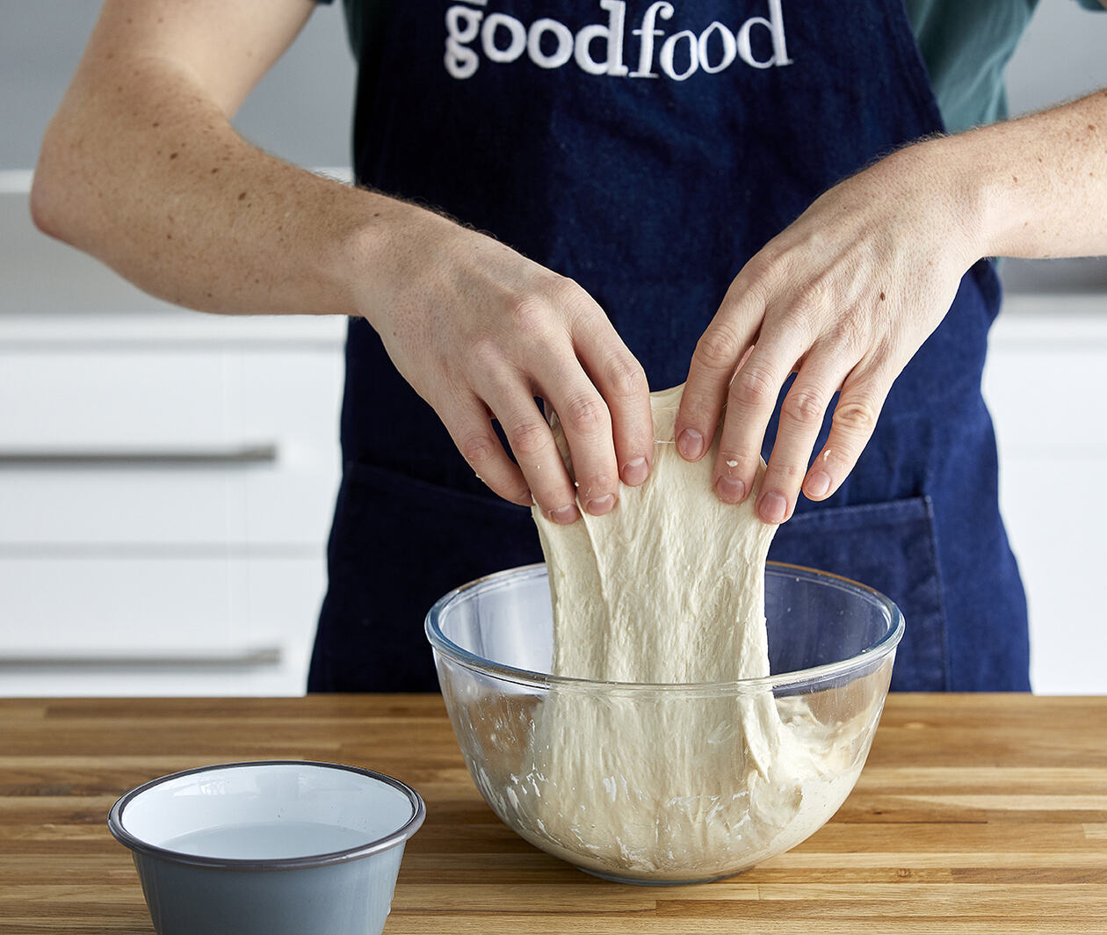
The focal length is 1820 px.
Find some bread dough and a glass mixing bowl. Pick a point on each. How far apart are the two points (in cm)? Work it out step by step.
Bread dough: at (683, 735), depth ≈ 85.2 cm
Glass mixing bowl: at (665, 735), depth ≈ 85.4 cm
Difference in the image plane ≈ 0.8 cm
Depth difference = 85.4 − 85.2 = 0.2 cm
Straight-line distance = √(difference in the image plane² + depth difference²) = √(0.8² + 0.2²) = 0.8 cm
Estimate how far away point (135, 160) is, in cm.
112.0
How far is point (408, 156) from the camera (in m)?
1.25
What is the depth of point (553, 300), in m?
0.90
